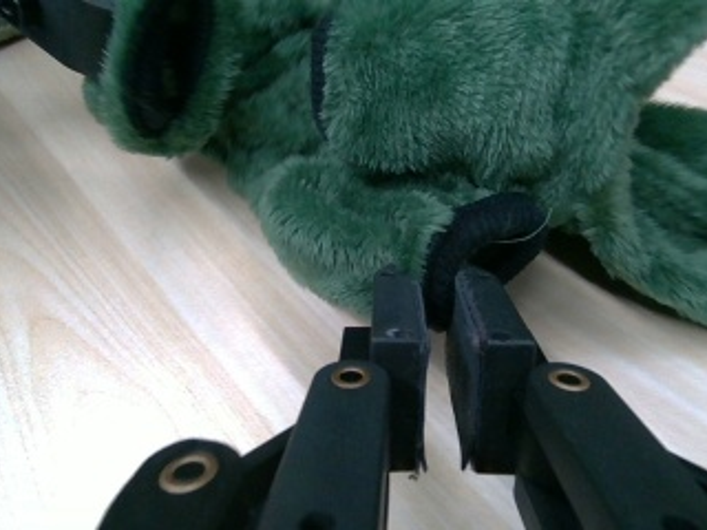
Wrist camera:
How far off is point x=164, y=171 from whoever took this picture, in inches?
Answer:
8.1 in
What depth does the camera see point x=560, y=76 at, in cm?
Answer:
11.7 cm
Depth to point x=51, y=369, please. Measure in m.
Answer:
0.161 m
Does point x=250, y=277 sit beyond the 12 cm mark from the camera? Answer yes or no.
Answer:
yes
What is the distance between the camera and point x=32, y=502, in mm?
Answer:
139 mm
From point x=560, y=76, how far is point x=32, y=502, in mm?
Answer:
183 mm
